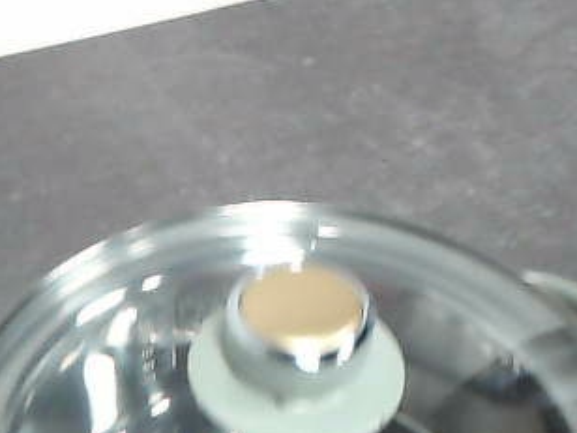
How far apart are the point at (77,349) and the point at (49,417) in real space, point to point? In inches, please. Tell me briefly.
It's about 1.2 in.
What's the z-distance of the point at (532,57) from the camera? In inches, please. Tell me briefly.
Somewhere near 30.5 in.
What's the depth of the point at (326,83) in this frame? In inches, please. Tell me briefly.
It's roughly 28.9 in from the lens.
